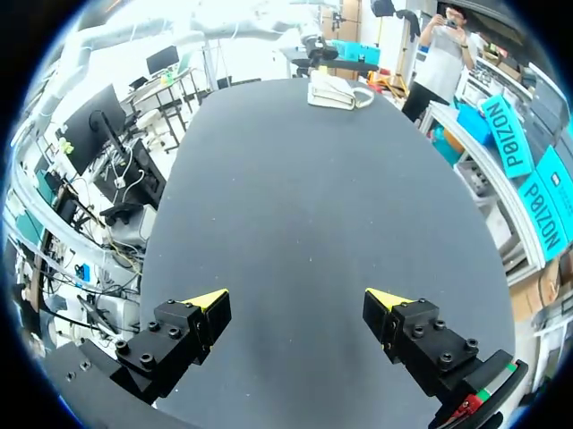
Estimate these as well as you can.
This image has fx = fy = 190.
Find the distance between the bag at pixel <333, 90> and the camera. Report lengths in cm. 45.3 centimetres
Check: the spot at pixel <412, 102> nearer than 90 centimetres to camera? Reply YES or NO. NO
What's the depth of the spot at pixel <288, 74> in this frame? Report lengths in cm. 211.2 centimetres
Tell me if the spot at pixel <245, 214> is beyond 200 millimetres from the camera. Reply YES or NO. YES
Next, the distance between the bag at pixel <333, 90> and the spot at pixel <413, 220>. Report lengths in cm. 43.1 centimetres
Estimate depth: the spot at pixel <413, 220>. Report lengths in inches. 11.0 inches
